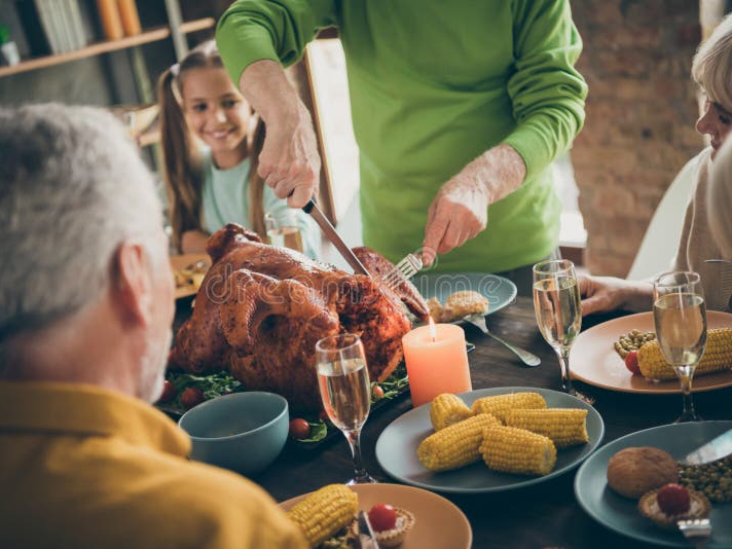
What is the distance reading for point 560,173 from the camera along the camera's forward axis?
6956 millimetres

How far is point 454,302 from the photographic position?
188cm

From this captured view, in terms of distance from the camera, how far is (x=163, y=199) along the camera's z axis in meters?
5.41

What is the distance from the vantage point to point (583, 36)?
3.79 m

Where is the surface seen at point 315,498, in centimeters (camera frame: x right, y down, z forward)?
(-7, 31, 117)

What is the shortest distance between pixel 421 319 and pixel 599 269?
2.57 m

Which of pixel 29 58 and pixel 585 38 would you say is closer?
pixel 585 38

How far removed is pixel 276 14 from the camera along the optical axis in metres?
2.20

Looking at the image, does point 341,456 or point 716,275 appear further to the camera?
point 716,275

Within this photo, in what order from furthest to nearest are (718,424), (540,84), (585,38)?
(585,38) → (540,84) → (718,424)

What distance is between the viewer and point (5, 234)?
80cm

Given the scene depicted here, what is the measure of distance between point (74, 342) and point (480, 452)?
688 mm

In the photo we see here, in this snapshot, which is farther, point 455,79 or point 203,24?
point 203,24

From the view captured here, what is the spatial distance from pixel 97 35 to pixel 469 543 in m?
4.87

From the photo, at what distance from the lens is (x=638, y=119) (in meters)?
3.74

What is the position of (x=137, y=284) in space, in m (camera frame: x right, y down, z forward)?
(-0.24, 0.01, 0.88)

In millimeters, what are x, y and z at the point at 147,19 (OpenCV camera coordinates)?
(-1426, -1667, 5405)

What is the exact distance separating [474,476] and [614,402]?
333mm

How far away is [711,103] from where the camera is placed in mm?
1779

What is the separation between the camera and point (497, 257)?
92.1 inches

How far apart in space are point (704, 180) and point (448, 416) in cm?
100

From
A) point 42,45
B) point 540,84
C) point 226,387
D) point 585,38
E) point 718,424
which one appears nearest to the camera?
point 718,424

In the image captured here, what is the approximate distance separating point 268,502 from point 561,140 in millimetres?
1552
